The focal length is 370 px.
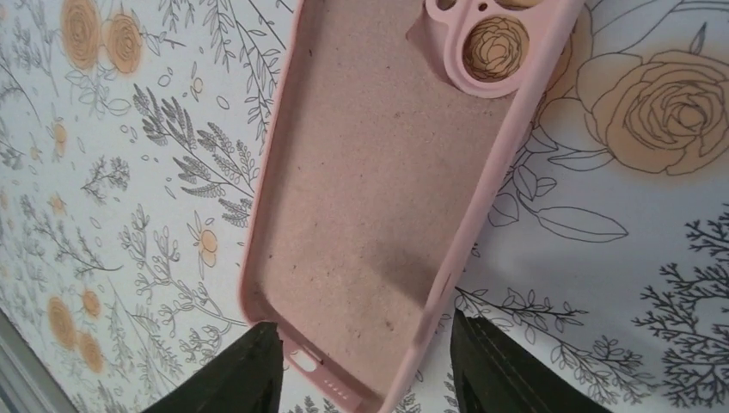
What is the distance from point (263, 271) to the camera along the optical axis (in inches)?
5.79

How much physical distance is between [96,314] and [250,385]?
0.221m

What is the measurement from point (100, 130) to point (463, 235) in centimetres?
20.2

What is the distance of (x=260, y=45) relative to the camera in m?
0.135

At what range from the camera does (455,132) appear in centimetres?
10.5

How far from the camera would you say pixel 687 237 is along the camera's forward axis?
8.3 cm

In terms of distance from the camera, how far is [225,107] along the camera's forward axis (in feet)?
0.487

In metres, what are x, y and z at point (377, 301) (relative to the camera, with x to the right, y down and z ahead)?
(0.004, 0.031, 0.125)

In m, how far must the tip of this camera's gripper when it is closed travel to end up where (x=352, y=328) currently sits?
0.038

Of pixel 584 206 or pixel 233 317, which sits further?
pixel 233 317

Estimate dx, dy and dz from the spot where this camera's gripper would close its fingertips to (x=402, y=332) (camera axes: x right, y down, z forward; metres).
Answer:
(0.010, 0.007, 0.027)

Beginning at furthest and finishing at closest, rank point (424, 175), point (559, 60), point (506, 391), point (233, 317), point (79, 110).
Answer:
point (79, 110)
point (233, 317)
point (424, 175)
point (559, 60)
point (506, 391)

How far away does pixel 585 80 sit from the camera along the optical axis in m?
0.088

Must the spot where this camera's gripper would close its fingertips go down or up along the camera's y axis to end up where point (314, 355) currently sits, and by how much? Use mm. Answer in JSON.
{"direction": "down", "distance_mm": 22}

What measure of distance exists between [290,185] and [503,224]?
7.4 cm

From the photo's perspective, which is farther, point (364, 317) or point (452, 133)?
point (364, 317)

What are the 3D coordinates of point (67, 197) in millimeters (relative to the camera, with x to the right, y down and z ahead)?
(-188, -8, 230)

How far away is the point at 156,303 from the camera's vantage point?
197 millimetres

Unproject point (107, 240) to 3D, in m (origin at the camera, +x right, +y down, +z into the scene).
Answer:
(-0.150, 0.018, 0.213)

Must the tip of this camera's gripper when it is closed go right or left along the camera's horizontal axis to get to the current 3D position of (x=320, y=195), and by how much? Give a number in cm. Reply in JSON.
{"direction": "left", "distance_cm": 1.8}

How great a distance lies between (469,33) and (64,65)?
0.226 meters

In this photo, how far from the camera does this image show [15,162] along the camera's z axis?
25.9cm

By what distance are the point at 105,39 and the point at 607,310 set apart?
0.784 feet

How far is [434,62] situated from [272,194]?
0.072 meters

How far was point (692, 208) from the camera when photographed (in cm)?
8.2

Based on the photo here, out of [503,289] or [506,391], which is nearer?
[506,391]

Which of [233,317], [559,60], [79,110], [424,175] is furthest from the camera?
[79,110]
